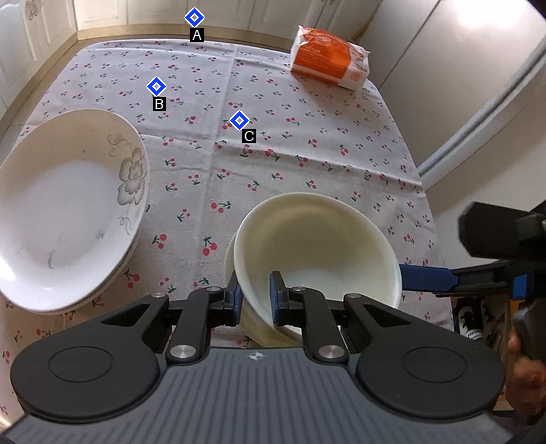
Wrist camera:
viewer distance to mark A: 109.2 cm
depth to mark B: 26.3 cm
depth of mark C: 26.8 cm
